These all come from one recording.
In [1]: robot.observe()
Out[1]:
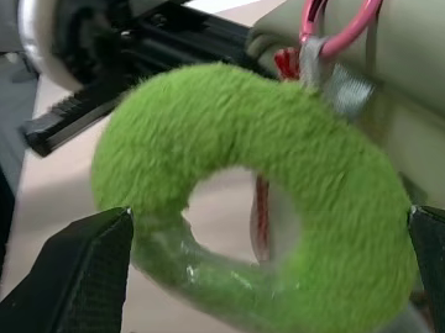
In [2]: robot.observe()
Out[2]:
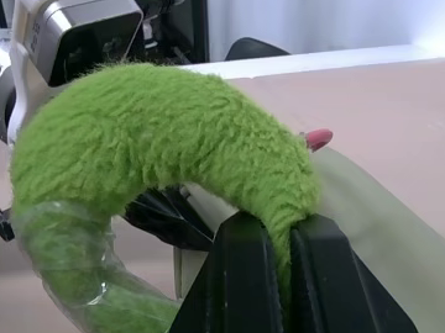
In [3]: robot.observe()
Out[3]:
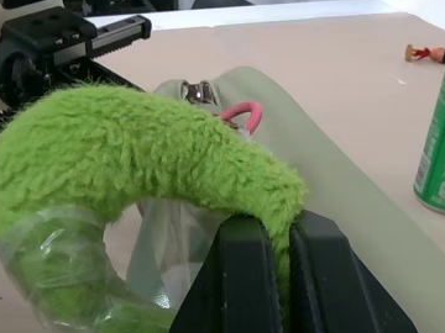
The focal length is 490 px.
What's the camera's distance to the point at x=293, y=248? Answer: About 81 mm.
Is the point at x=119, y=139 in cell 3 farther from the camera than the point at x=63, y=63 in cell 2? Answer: No.
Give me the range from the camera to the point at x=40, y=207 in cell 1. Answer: About 363 mm.
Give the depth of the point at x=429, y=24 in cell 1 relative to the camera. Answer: About 96 mm.
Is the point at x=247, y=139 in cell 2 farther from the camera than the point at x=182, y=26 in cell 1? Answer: No.
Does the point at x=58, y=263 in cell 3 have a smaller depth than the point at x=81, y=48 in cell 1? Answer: Yes.
